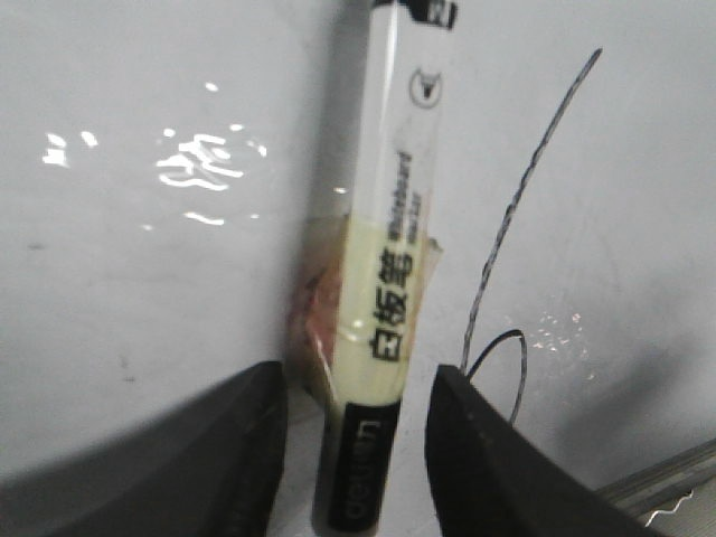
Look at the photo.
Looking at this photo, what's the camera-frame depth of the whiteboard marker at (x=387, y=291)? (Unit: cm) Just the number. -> 10.1
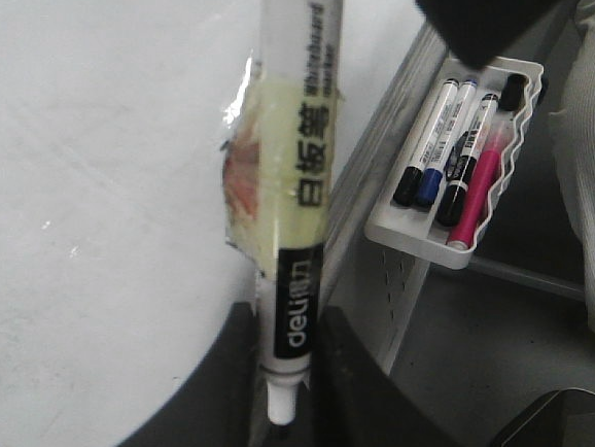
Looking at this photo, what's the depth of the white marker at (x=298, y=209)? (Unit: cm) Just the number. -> 9.5
